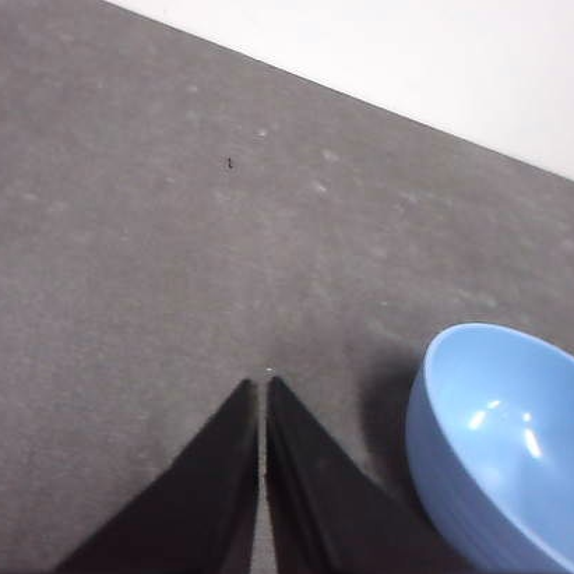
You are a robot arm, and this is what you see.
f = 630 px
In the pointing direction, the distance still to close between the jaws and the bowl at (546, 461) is 0.148 m.
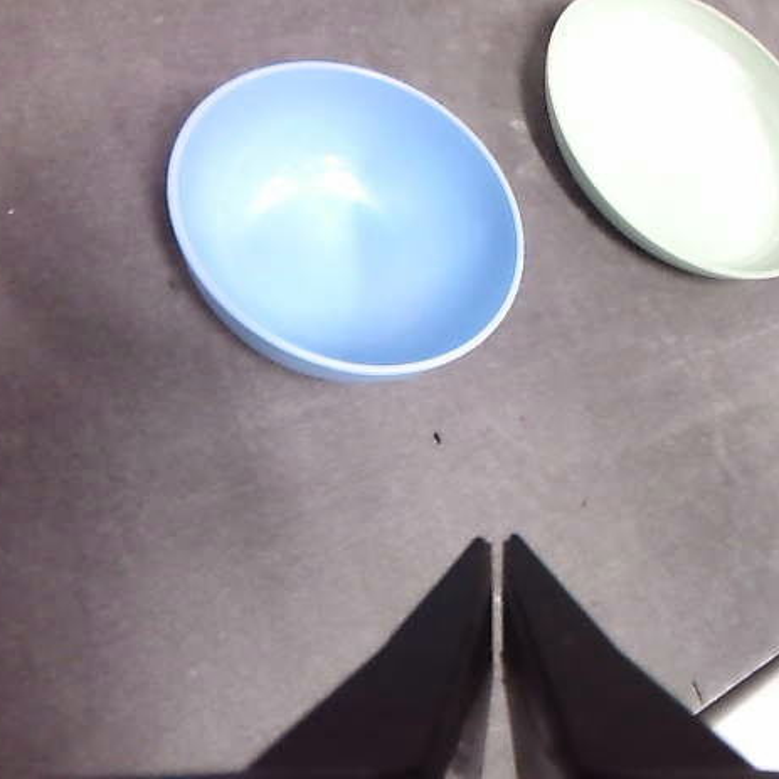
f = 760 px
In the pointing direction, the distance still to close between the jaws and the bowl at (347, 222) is 0.239 m.
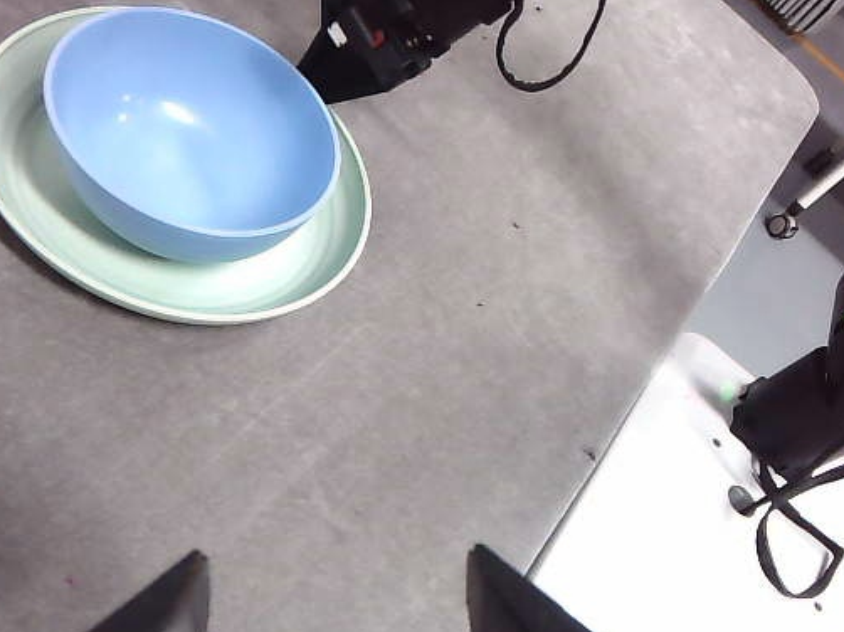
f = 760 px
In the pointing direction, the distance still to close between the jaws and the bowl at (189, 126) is 0.340 m.
